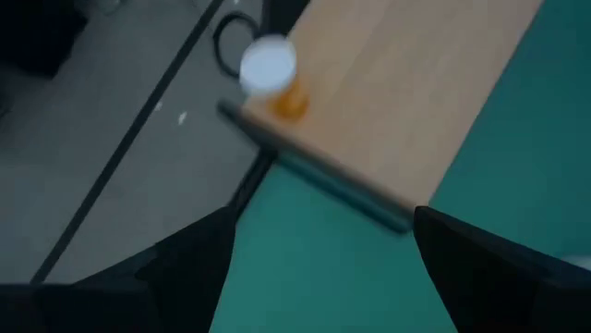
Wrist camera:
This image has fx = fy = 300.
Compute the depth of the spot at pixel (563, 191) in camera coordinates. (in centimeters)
34
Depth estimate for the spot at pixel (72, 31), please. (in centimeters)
193
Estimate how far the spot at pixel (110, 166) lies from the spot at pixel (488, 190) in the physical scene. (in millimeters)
1782
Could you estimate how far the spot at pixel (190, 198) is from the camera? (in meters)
1.44
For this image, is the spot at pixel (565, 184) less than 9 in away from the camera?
nope
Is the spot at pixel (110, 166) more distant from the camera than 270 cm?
nope
